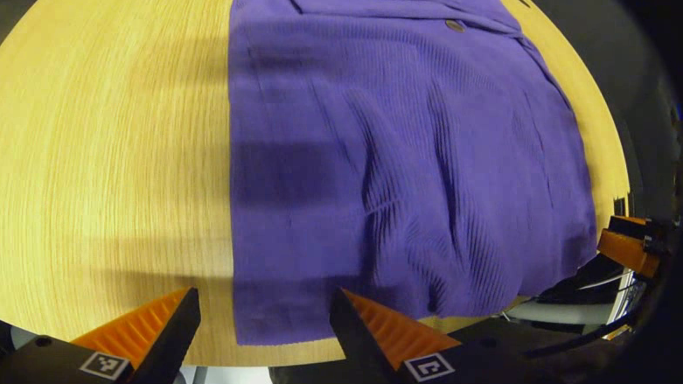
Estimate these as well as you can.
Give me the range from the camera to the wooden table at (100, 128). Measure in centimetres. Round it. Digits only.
18
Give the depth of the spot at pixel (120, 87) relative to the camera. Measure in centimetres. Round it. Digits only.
19
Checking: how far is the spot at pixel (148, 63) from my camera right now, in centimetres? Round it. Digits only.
20
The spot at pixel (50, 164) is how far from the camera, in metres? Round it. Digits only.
0.16
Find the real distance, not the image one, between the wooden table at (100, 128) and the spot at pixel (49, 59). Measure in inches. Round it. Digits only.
6
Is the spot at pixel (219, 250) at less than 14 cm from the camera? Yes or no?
no
